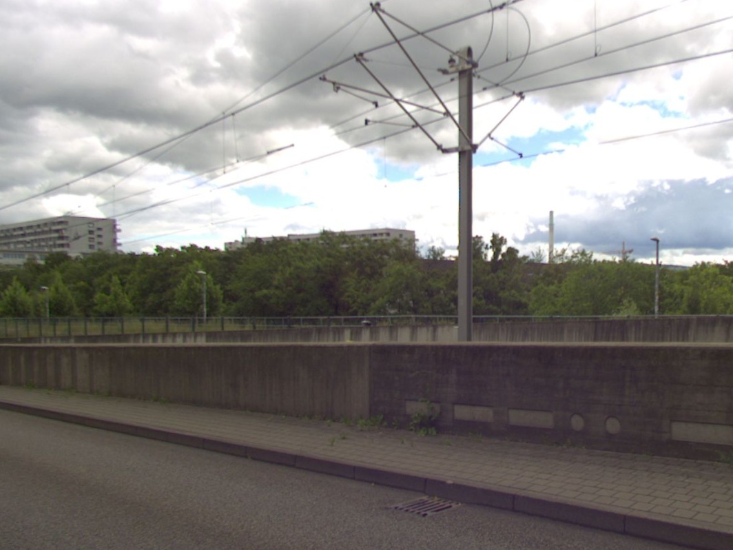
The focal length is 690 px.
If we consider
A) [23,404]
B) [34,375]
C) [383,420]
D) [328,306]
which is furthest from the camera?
[328,306]

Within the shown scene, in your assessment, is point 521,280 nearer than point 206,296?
No

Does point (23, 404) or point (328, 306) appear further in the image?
point (328, 306)

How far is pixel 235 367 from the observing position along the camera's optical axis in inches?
449

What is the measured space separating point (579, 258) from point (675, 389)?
4106cm

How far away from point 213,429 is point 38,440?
2.88 m

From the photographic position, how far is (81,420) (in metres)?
12.2

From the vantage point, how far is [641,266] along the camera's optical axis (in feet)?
152

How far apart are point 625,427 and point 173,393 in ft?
29.2

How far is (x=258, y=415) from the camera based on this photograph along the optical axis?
10.9m

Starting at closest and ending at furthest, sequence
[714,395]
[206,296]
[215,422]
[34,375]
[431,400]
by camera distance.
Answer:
[714,395], [431,400], [215,422], [34,375], [206,296]

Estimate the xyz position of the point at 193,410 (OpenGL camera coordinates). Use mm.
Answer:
(-2919, -2279, -12281)

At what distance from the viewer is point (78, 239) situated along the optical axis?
30059mm

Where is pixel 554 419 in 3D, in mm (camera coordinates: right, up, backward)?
(1967, -1473, -6963)

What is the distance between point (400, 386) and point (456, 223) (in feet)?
23.5

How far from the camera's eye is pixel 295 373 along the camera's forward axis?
10244mm

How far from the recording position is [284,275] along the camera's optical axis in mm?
78034

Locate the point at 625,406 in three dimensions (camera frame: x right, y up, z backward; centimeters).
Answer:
(251, -124, -635)

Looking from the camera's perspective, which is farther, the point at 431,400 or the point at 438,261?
the point at 438,261

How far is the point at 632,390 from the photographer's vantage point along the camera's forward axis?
20.6 feet

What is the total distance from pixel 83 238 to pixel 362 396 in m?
23.3

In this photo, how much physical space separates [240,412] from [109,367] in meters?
4.84

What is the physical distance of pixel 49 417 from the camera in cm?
1332
